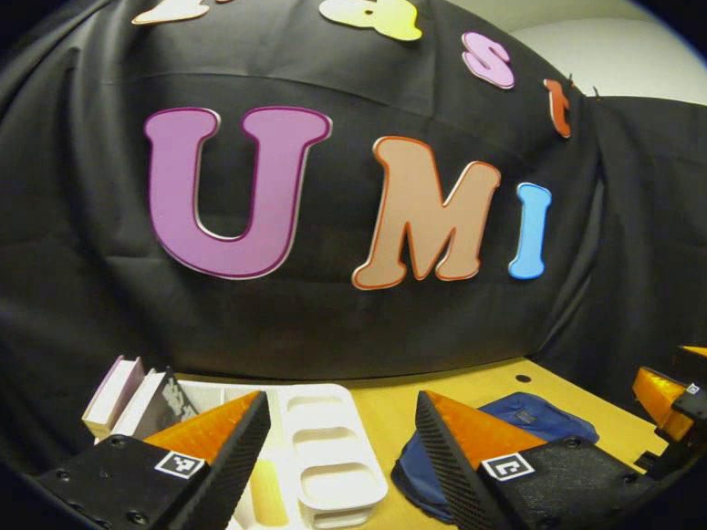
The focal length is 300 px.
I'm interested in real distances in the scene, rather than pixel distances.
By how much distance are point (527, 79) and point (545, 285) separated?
0.64 meters

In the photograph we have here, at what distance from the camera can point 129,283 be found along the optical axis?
0.42 m

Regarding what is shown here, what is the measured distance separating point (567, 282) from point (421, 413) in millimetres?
908

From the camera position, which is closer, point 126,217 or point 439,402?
point 439,402

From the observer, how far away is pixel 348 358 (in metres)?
0.60

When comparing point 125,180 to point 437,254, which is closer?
point 125,180

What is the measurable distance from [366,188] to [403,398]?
515mm

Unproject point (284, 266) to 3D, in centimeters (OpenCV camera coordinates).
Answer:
(-11.5, 0.3, 47.7)

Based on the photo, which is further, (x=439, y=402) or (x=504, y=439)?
(x=439, y=402)

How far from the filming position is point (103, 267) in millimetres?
392

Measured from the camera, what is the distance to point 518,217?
0.60 m

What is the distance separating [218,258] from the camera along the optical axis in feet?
1.45

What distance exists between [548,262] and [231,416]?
842 millimetres

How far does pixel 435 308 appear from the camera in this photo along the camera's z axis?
61.0 centimetres

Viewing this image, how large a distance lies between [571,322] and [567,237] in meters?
0.38

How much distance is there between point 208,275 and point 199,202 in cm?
14.1

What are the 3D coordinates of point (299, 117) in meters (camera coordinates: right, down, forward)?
(-0.072, -0.228, 0.346)

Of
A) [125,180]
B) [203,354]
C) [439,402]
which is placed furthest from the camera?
[203,354]

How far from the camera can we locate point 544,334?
2.572ft

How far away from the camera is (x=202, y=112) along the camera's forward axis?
35.3 centimetres

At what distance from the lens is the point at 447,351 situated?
680 millimetres

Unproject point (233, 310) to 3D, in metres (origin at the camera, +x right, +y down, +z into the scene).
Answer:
(-0.217, 0.093, 0.490)

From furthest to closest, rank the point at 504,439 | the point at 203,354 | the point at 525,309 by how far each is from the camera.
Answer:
1. the point at 525,309
2. the point at 203,354
3. the point at 504,439
